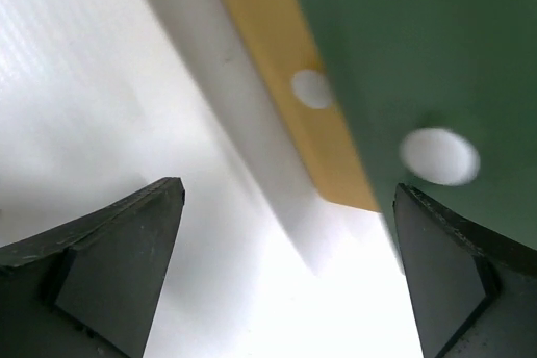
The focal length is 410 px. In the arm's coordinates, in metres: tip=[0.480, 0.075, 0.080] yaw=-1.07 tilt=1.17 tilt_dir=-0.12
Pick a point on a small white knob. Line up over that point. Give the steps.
Small white knob: at (434, 153)
Spot straight below the gripper: (176, 178)
Gap right in the image ≈ 0.024 m
Gap up in the image ≈ 0.015 m
Image right, in the arm's axes = (cos(yaw), sin(yaw)) = (cos(-1.07), sin(-1.07)) = (0.480, -0.877)
Image up, in the arm's axes = (-sin(yaw), cos(yaw)) = (0.877, 0.480)
Move = gap right × image right + gap up × image up = 0.024 × (0.480, -0.877) + 0.015 × (0.877, 0.480) = (0.025, -0.014) m
New position = tip + move = (0.480, 0.075) + (0.025, -0.014) = (0.505, 0.061) m
Length of the move = √(0.025² + (-0.014)²) = 0.029 m
Already lined up (within 0.02 m)? 0.029 ≥ 0.02, so no
